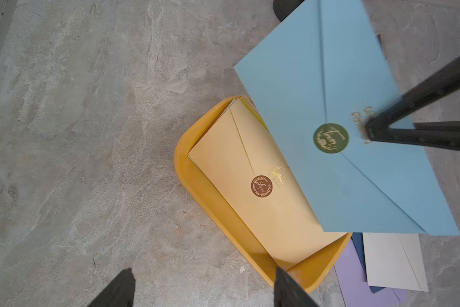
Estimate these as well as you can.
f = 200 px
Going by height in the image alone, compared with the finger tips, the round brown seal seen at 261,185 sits higher.
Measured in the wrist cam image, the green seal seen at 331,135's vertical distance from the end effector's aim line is 20 millimeters up.
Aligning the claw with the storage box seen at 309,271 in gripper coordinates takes 136 millimeters right and 150 millimeters down.
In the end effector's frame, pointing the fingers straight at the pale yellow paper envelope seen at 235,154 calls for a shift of 44 millimeters right and 36 millimeters down.
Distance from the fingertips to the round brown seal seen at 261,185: 209 millimeters.
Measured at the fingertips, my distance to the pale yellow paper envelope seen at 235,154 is 211 millimeters.
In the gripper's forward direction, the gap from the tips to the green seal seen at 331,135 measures 124 millimeters.
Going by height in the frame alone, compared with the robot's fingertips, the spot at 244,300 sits lower.
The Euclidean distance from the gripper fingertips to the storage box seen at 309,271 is 231 millimeters.
